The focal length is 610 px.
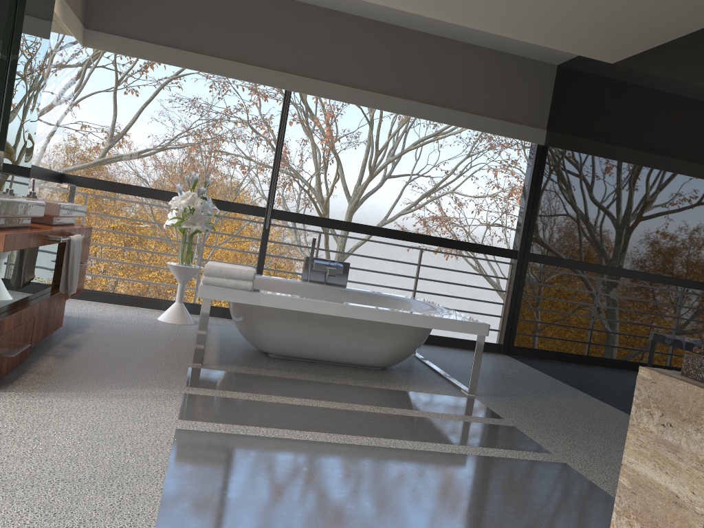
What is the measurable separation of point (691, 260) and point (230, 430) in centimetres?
318

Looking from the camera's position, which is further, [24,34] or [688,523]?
[24,34]

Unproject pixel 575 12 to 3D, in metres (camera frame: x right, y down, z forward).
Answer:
(1.60, -1.75, 4.36)

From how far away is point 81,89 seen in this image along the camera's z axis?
16.5m

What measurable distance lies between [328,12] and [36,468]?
4.77 m

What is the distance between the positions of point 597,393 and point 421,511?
3076 mm

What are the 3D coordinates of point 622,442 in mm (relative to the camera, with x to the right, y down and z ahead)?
(1604, 1094, 3614)

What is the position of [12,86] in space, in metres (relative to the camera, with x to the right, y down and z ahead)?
(-2.08, -1.05, 3.73)

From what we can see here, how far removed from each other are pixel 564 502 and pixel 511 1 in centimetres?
339

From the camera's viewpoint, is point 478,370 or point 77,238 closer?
point 77,238

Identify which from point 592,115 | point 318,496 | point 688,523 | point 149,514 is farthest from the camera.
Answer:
point 592,115

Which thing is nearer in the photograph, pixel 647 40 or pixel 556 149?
pixel 647 40

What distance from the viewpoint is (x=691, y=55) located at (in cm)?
434

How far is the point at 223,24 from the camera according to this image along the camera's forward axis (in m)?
5.47

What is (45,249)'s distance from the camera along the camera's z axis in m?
3.51

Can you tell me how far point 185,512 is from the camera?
1916mm

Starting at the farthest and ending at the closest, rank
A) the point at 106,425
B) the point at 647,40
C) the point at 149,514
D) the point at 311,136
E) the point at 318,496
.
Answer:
1. the point at 311,136
2. the point at 647,40
3. the point at 106,425
4. the point at 318,496
5. the point at 149,514

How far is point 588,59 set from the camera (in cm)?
563

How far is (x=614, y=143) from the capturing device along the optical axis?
16.6 feet

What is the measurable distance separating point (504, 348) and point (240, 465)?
4411 mm

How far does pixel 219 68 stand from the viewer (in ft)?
18.0

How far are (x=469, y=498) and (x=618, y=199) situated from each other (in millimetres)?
3325

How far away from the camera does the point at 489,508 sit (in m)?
2.33
